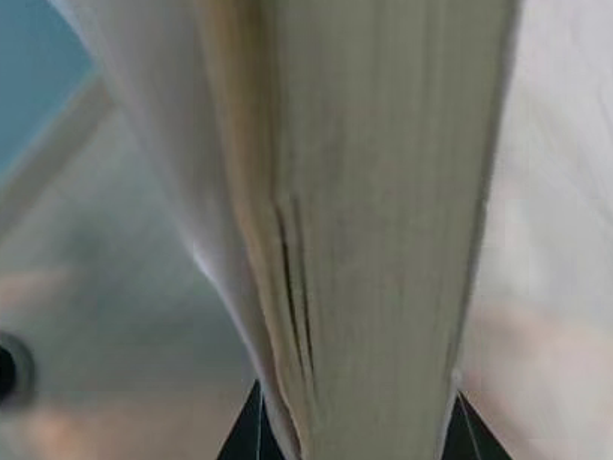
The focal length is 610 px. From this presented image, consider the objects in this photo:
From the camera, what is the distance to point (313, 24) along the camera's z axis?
0.04 m

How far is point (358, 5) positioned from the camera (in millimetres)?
44

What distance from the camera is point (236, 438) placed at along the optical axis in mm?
72

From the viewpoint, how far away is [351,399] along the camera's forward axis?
0.06m

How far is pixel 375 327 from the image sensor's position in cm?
5.6

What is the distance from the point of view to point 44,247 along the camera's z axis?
835mm

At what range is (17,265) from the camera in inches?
33.06
